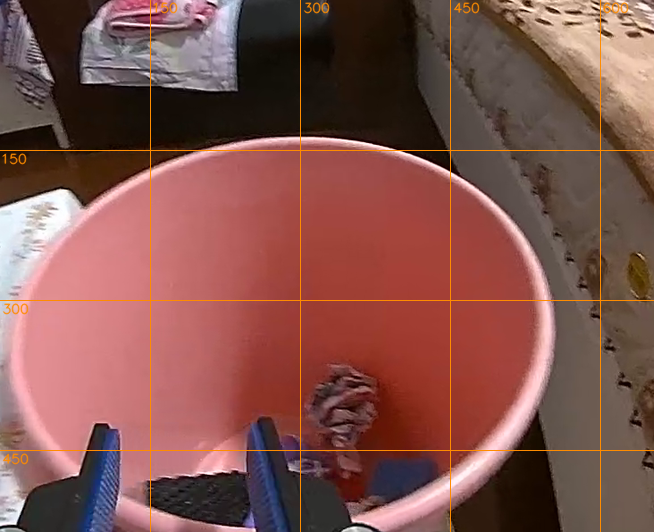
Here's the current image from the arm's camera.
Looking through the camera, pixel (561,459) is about 55 centimeters away.
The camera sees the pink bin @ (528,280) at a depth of 21 centimeters.
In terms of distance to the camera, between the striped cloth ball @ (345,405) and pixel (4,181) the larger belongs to pixel (4,181).
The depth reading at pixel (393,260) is 31 centimeters.
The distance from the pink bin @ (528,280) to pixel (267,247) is 16 centimeters.
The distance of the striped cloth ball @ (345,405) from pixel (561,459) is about 34 centimeters.
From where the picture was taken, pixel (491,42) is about 73 centimeters away.
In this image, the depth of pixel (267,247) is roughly 33 centimeters.
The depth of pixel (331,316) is 36 centimeters.
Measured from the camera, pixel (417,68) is 126 centimeters away.
